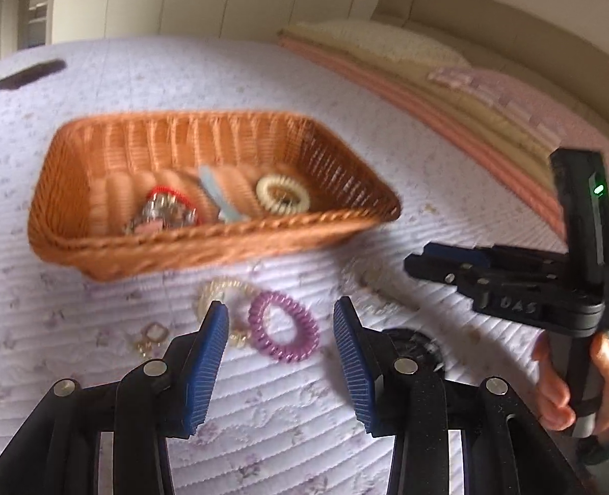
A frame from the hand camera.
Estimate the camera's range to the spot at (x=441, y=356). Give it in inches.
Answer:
7.5 inches from the camera.
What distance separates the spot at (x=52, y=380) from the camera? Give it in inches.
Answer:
It's 5.0 inches away.
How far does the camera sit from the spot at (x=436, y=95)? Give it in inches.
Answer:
Somewhere near 29.5 inches.
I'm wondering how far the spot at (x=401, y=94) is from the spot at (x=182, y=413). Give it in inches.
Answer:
My estimate is 38.8 inches.
